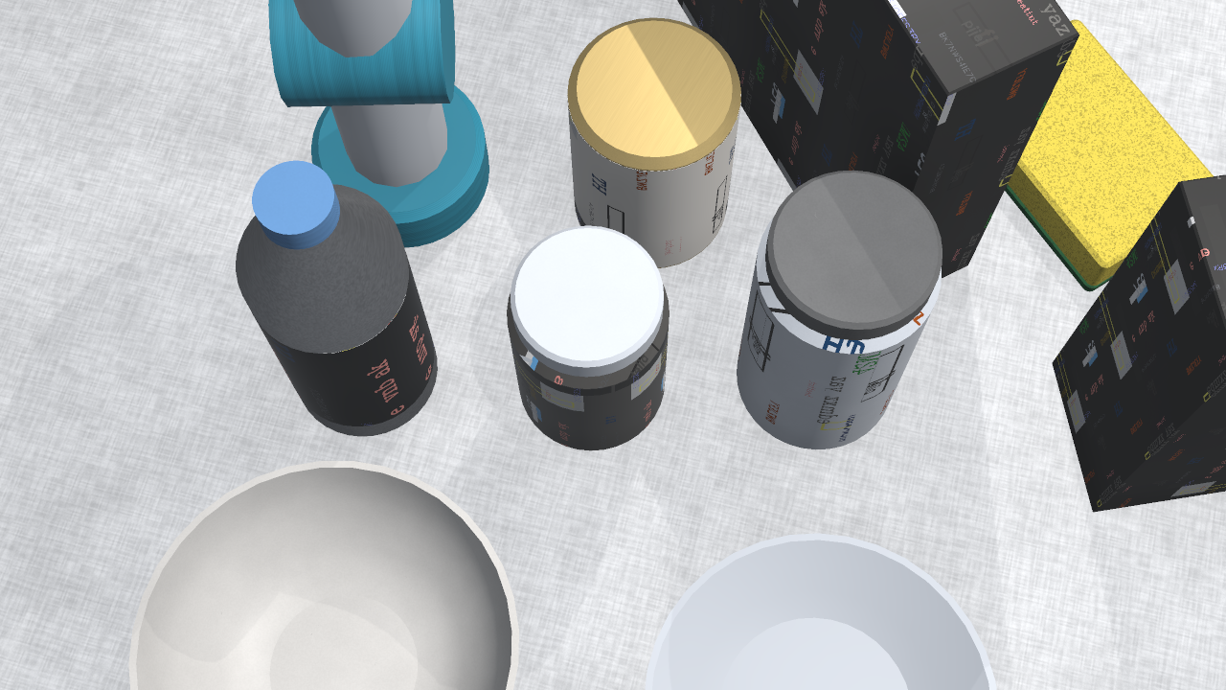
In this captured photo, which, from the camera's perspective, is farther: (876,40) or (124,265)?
(124,265)

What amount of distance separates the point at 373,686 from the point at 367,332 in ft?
0.541

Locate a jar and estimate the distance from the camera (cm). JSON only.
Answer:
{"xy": [836, 307], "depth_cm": 61.1}

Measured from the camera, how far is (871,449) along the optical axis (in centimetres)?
74.6

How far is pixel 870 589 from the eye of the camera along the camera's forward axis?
70.8cm

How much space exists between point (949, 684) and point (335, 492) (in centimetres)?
27.6

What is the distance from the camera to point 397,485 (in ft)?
2.271

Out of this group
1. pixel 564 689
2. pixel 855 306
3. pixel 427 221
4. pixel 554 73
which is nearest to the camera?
pixel 855 306

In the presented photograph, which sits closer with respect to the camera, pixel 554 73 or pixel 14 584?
pixel 14 584

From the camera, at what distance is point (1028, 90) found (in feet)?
2.004

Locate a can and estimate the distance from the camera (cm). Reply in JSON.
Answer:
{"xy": [654, 135], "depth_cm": 68.1}

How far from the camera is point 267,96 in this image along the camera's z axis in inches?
32.07

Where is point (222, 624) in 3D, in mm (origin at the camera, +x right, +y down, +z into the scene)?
(-169, 121, 704)

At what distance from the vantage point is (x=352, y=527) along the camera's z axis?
714mm

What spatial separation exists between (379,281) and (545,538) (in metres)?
0.161

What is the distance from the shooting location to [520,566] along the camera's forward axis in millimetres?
727

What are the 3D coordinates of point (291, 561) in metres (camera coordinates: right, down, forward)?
(-0.141, 0.095, 0.716)

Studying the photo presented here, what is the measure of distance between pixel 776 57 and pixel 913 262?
0.505 feet

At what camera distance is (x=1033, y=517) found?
0.734m
